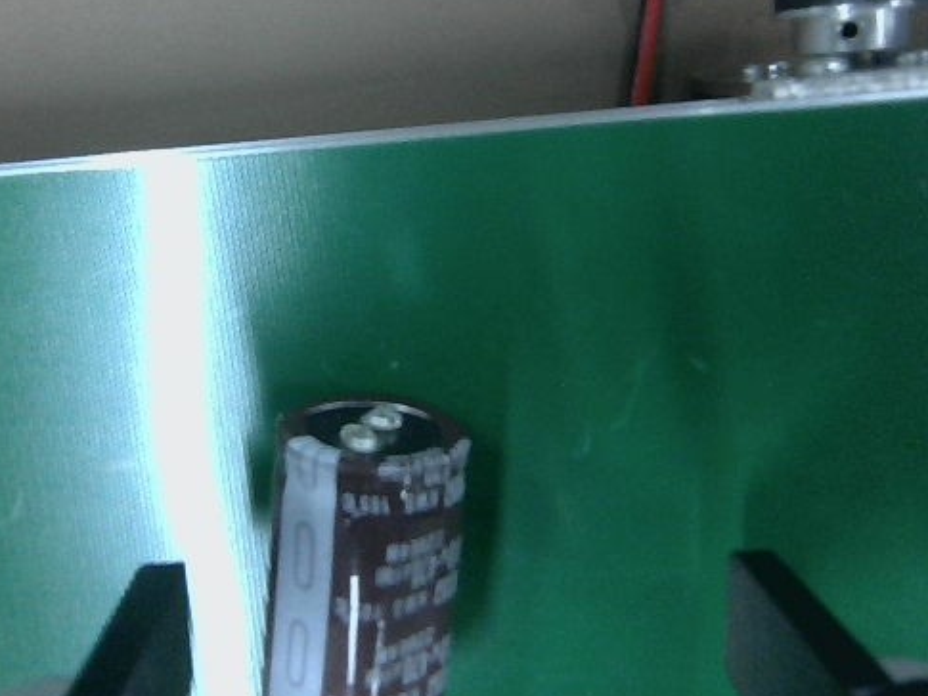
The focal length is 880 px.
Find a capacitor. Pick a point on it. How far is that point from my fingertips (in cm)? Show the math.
Where the fingertips would meet: at (452, 575), depth ≈ 16.0 cm
Capacitor: at (372, 555), depth ≈ 13.7 cm
Ahead = object depth - fingertip depth = 13.7 - 16.0 = -2.3 cm
Right of the fingertips ≈ -1.4 cm
Down from the fingertips ≈ -1.2 cm
Straight-line distance = sqrt(ahead^2 + right^2 + down^2) = sqrt((-2.3)^2 + (-1.4)^2 + (-1.2)^2) = 2.9 cm
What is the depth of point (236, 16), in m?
0.212
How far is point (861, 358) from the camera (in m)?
0.144
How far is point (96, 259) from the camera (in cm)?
15.9
